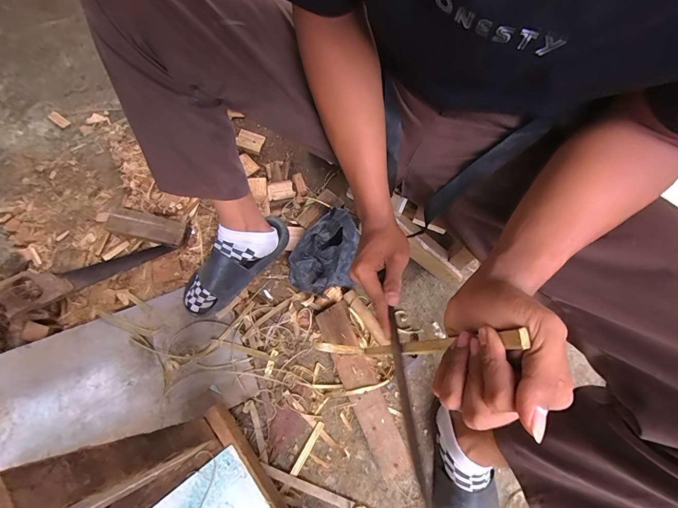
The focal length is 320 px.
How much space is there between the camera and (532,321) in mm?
196

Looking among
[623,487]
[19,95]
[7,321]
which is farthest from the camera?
[19,95]

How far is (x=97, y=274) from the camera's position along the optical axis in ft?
2.25

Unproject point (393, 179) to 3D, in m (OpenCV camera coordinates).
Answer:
(0.080, -0.108, 0.468)

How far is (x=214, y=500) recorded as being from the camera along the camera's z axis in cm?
48.5

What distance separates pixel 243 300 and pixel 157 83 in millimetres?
437

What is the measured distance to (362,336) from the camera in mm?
680

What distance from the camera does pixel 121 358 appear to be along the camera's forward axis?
2.064 feet

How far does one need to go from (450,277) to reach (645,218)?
43.6 centimetres

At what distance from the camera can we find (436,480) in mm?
605

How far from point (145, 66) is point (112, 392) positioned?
21.95 inches

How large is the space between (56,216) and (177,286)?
0.34 meters

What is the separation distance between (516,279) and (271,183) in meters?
0.69

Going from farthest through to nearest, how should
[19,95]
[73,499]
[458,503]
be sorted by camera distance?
[19,95]
[458,503]
[73,499]

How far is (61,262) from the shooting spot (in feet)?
2.25

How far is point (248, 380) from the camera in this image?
0.65 metres

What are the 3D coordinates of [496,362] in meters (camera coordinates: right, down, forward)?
(0.100, 0.068, 0.203)

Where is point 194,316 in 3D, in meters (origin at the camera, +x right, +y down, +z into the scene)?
(-0.303, 0.131, 0.677)

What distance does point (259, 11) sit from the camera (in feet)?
1.31

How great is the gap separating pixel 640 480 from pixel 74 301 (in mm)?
920

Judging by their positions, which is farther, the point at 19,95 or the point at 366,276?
the point at 19,95

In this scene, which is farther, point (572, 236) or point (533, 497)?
point (533, 497)

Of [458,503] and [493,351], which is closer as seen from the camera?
[493,351]
